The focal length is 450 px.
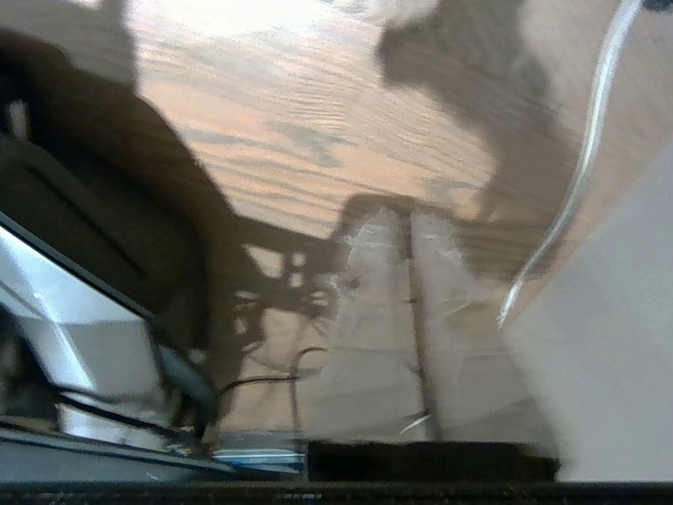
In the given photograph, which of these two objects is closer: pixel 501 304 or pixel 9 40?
pixel 9 40

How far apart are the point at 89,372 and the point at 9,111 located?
0.868 feet

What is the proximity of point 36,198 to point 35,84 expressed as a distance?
0.22 meters

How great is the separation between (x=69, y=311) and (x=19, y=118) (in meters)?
0.23

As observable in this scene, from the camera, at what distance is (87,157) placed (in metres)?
0.51

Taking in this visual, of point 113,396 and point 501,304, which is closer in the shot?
point 113,396

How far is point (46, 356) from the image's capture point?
1.255 feet

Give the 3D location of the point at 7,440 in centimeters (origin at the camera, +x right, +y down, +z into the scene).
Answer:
(-18.8, 10.7, 26.7)

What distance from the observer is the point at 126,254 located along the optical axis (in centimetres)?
39.2

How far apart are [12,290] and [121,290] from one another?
0.07 metres

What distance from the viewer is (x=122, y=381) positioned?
411 mm

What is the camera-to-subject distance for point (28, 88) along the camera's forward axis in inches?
18.60

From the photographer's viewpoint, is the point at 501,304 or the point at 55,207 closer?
the point at 55,207

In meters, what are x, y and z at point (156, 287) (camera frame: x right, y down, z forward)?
(-0.158, 0.031, 0.408)

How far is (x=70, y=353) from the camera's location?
38.0 cm

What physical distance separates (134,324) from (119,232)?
7.9 cm

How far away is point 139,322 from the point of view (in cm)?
38.7

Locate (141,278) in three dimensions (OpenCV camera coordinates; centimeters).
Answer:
(-16.6, 2.3, 39.6)

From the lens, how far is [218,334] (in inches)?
28.45

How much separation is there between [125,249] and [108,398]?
13.9 centimetres

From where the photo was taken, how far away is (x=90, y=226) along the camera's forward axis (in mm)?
366
